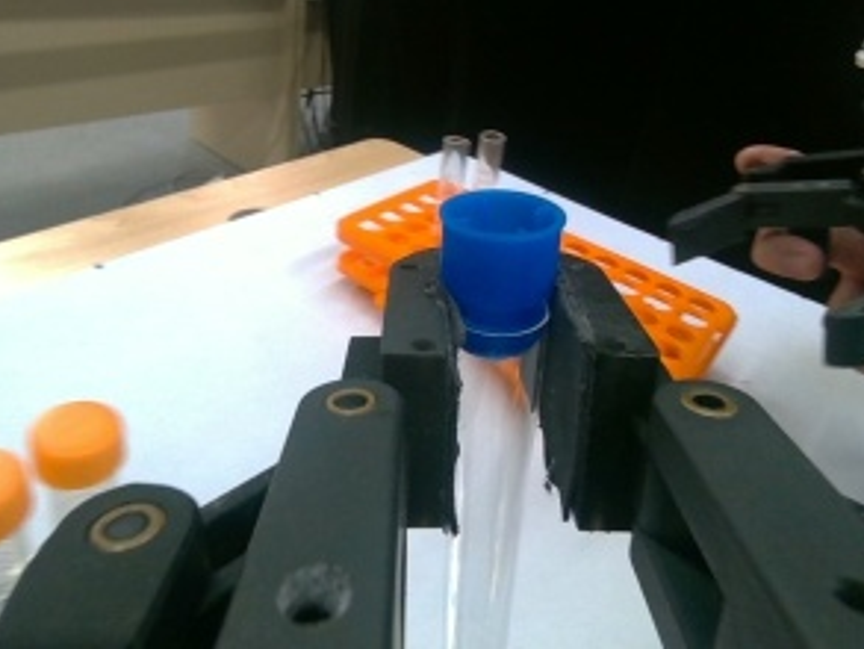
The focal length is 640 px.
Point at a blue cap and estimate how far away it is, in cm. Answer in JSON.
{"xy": [502, 266], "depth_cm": 9.2}
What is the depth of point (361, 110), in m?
1.533
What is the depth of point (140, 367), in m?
0.357
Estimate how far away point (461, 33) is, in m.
1.374
